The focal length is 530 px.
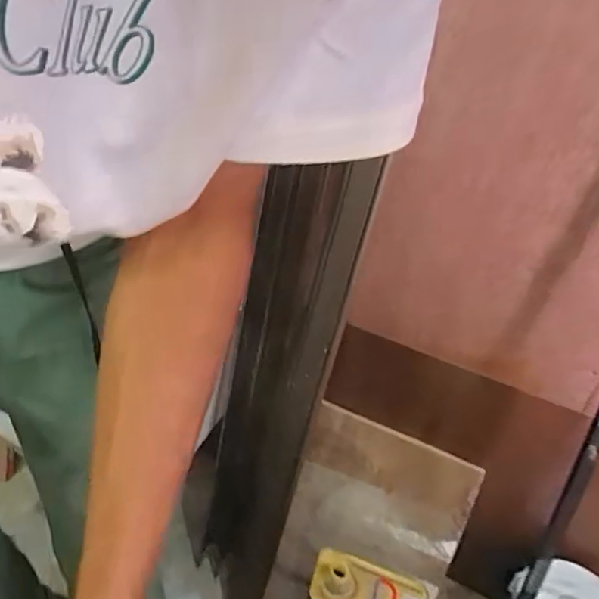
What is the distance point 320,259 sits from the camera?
0.782 metres

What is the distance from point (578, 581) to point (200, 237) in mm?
1031

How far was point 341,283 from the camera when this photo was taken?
76.7 centimetres

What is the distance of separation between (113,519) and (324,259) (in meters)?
0.543

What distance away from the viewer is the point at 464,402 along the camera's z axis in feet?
3.297

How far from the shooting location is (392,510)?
107.2cm

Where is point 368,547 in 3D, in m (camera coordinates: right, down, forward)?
(0.125, 0.470, 1.093)

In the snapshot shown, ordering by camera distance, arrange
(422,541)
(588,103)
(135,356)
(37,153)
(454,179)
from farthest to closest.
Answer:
(422,541)
(454,179)
(588,103)
(135,356)
(37,153)

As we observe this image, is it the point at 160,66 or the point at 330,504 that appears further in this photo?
the point at 330,504

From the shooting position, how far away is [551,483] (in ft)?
2.968

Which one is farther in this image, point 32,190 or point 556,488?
point 556,488

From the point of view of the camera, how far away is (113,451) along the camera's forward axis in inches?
11.11

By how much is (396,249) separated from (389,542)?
1.959 ft

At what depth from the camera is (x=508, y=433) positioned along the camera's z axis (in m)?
0.974

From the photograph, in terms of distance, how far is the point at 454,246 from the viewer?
759 millimetres

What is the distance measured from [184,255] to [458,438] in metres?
0.858

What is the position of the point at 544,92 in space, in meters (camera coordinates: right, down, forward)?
(0.269, -0.233, 0.606)

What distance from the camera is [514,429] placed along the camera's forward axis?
96.3 cm

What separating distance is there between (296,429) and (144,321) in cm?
62.9

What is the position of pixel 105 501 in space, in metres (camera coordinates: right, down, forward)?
(-0.103, 0.105, 0.282)

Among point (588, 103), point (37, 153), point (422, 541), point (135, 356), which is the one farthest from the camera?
point (422, 541)

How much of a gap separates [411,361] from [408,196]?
0.336 meters

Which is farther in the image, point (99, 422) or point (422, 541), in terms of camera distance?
point (422, 541)
